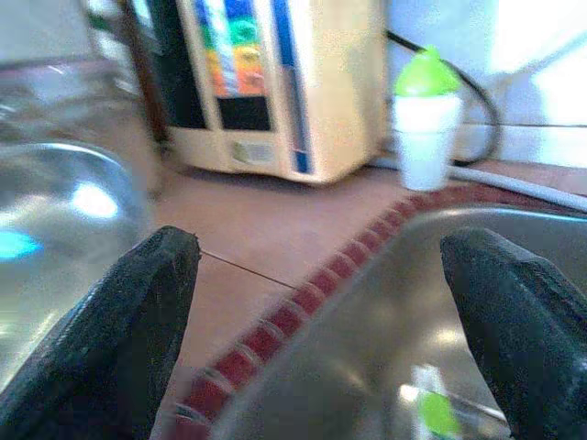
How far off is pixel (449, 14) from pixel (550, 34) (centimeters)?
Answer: Just about 8.6cm.
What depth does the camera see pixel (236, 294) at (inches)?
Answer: Estimated at 9.0in.
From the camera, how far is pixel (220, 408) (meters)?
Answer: 0.165m from the camera.
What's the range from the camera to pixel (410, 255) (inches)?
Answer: 11.6in or so.
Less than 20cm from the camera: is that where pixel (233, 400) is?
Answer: Yep.
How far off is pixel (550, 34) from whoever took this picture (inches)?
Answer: Somewhere near 11.9in.
